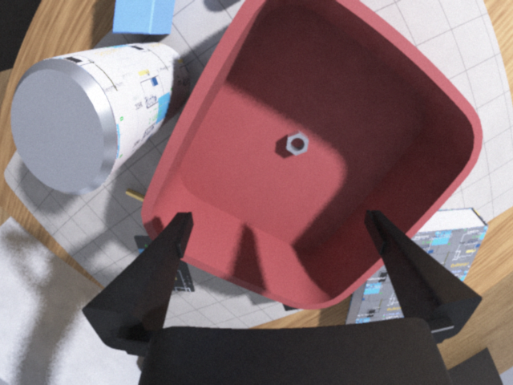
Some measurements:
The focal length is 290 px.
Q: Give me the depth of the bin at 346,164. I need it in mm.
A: Approximately 232 mm.
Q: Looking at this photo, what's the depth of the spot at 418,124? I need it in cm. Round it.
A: Its depth is about 21 cm.
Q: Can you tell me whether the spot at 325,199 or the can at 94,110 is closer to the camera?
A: I'd say the can at 94,110.
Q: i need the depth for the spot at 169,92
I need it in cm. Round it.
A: 16 cm or so.
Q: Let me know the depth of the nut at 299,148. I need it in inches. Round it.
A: I'd say 9 in.
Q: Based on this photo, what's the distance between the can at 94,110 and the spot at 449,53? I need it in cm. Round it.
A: Roughly 25 cm in a straight line.
